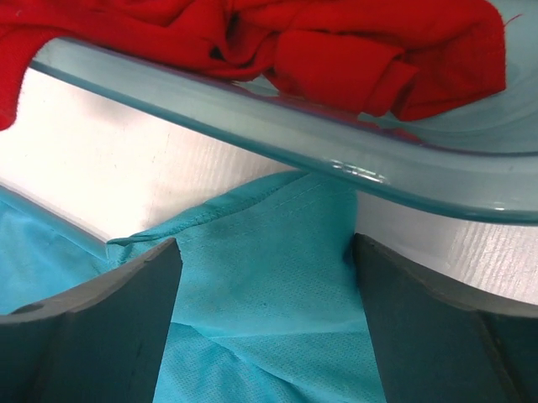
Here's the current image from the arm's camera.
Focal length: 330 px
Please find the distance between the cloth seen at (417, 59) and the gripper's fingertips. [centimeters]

Looks like 9.9 cm.

